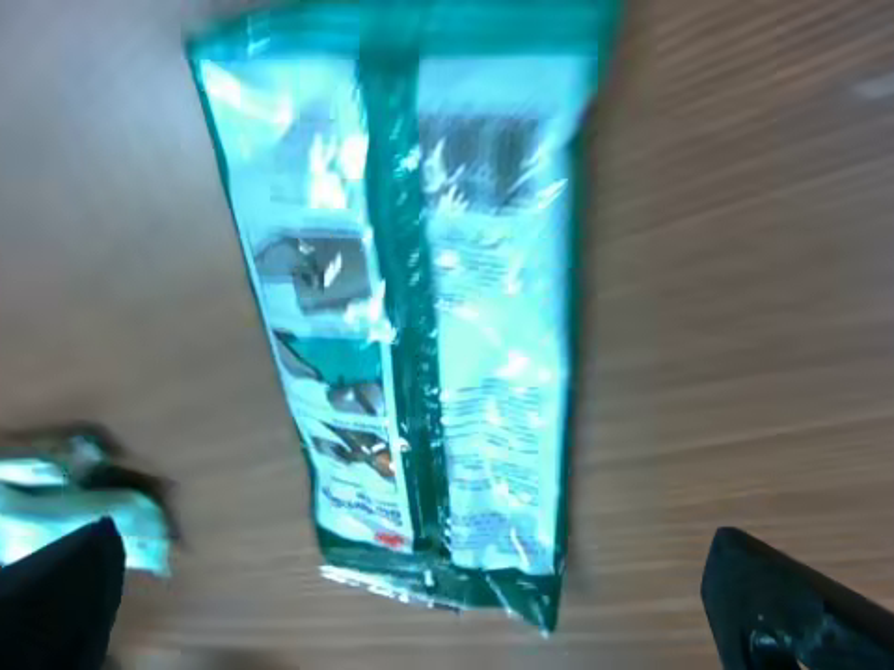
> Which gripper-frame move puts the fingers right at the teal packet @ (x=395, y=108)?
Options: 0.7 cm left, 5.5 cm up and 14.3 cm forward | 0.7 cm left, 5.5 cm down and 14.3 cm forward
0.7 cm left, 5.5 cm up and 14.3 cm forward
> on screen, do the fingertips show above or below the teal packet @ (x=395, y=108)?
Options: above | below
below
